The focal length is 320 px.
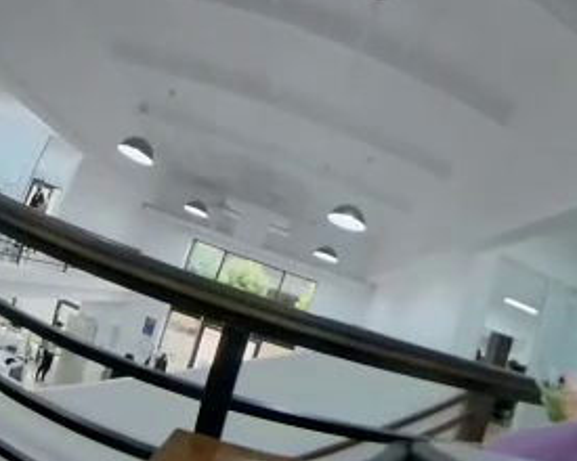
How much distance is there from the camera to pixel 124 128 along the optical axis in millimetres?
5748

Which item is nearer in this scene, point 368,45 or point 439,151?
point 368,45

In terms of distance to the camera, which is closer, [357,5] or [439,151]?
[357,5]

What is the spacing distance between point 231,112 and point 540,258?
210.65 inches

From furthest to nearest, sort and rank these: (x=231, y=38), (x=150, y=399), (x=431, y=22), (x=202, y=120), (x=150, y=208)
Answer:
(x=150, y=208), (x=202, y=120), (x=231, y=38), (x=431, y=22), (x=150, y=399)

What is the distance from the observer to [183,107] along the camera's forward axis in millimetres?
5567

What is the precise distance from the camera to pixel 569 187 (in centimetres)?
191.0

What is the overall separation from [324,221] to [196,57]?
366.3 centimetres

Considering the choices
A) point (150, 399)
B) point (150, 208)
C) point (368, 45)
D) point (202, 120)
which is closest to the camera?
point (150, 399)

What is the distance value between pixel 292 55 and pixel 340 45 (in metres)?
0.696

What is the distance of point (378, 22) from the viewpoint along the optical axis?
3150 millimetres

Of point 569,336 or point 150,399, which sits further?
point 569,336

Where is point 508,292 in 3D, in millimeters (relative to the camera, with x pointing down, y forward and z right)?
(813, 3716, 3104)

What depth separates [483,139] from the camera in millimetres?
3759

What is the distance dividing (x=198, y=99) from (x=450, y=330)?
5147 mm

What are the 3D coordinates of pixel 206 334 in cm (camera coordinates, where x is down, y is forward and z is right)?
(213.0, 670.3, -180.5)

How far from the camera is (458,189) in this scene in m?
3.951

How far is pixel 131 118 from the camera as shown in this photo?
18.937 ft

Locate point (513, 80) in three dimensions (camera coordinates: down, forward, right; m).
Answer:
(-1.826, 2.883, 2.342)

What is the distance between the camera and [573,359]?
2.931 meters

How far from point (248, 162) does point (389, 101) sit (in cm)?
291.2

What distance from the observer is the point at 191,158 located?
6.446 meters

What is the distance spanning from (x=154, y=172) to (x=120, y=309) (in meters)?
2.747
